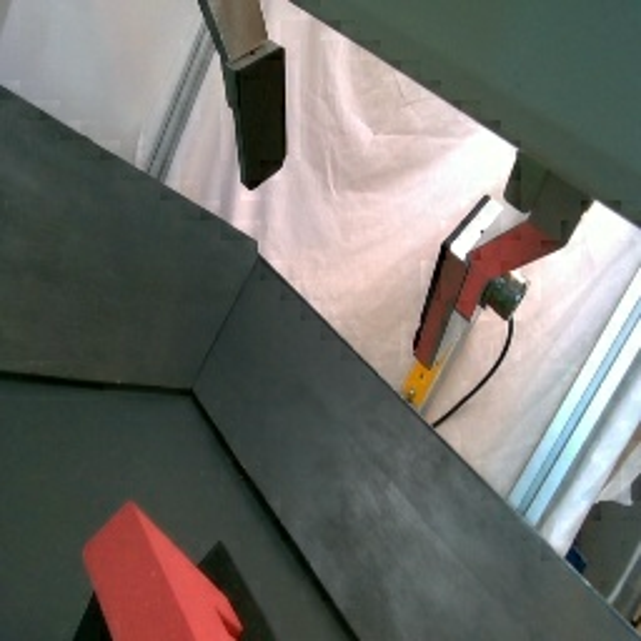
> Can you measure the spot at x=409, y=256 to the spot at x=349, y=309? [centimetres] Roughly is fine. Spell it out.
twelve centimetres
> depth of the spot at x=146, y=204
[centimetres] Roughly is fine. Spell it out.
forty-nine centimetres
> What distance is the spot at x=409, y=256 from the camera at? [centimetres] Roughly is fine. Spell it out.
sixty-three centimetres
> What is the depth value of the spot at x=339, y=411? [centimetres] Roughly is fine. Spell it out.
fifty-one centimetres
